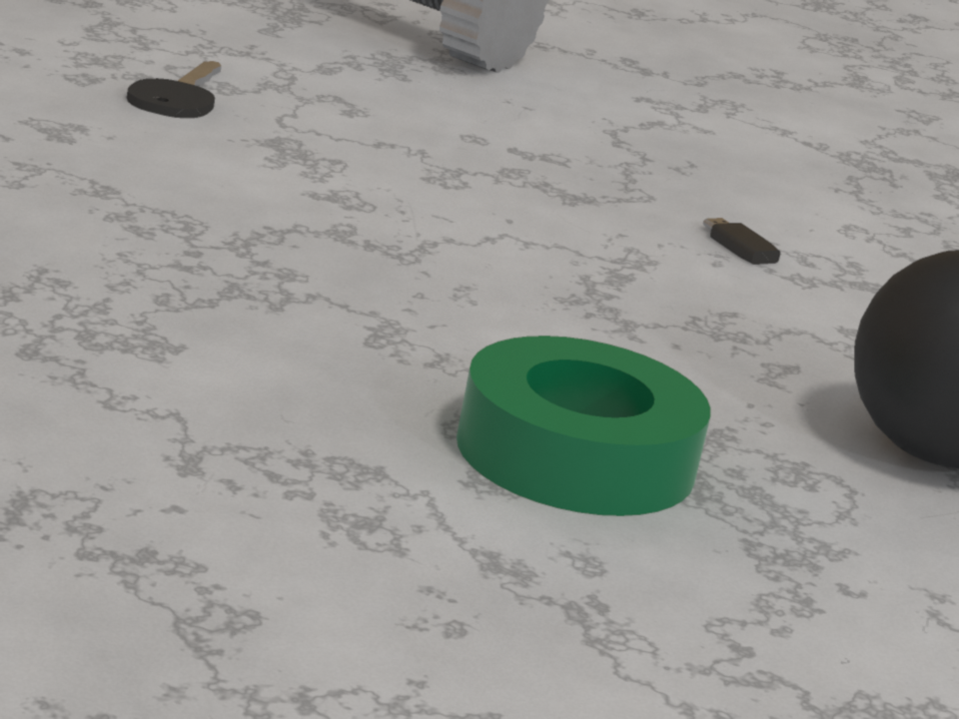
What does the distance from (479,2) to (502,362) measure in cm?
29.2

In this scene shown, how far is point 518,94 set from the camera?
847mm

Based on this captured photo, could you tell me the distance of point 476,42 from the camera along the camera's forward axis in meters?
0.85

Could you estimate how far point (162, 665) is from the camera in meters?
0.46

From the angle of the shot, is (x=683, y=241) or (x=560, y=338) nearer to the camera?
(x=560, y=338)

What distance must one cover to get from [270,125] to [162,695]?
346 millimetres

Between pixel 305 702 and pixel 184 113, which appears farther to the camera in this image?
pixel 184 113

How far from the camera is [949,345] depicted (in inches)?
22.91

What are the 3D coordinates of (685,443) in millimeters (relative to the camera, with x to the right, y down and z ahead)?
(49, 20, 557)

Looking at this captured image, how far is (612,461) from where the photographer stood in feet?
1.80

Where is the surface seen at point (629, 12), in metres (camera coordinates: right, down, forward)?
(0.063, -0.145, 0.979)

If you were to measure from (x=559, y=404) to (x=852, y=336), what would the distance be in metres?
0.13

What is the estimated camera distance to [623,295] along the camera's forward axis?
0.69m

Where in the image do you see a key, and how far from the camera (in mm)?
[176,93], 770 mm

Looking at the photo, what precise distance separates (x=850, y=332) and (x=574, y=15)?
1.009 ft

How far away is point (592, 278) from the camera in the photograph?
69.4 cm

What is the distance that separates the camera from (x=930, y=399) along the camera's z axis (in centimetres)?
58.6

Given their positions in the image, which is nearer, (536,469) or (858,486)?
(536,469)
